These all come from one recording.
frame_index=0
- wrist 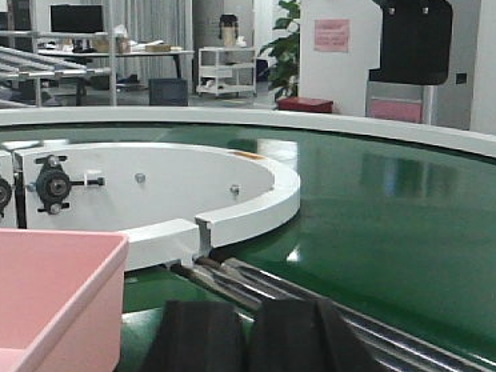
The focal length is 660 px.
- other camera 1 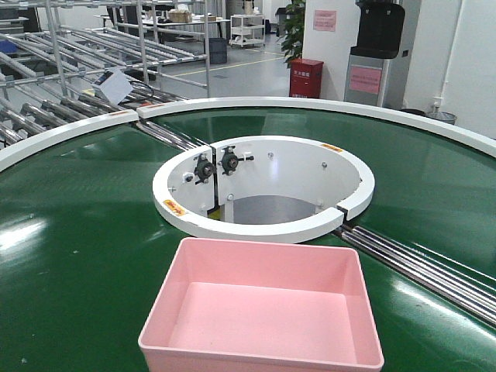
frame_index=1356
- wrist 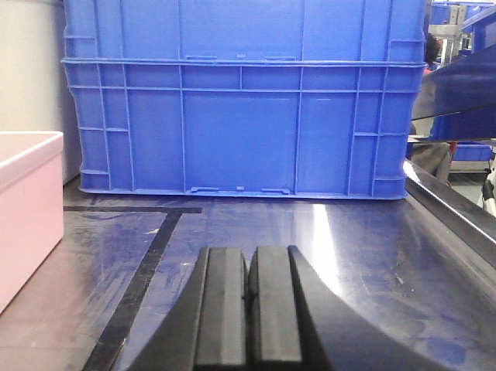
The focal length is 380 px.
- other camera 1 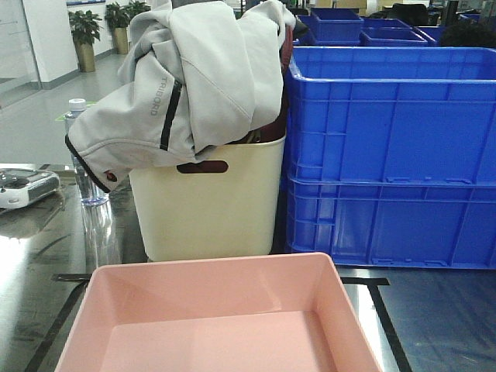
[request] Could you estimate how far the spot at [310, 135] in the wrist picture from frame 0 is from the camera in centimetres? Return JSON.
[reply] {"result_cm": 152}
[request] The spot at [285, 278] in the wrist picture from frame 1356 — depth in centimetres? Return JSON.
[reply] {"result_cm": 9}
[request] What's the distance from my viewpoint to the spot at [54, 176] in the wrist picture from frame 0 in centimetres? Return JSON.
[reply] {"result_cm": 113}
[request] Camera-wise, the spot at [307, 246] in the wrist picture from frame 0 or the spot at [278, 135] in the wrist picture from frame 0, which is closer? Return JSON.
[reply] {"result": "spot at [307, 246] in the wrist picture from frame 0"}
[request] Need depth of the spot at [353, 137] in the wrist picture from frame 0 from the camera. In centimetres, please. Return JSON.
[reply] {"result_cm": 151}
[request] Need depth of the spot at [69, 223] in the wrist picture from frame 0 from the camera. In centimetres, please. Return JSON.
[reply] {"result_cm": 118}
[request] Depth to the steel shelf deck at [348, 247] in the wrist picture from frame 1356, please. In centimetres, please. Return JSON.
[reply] {"result_cm": 37}
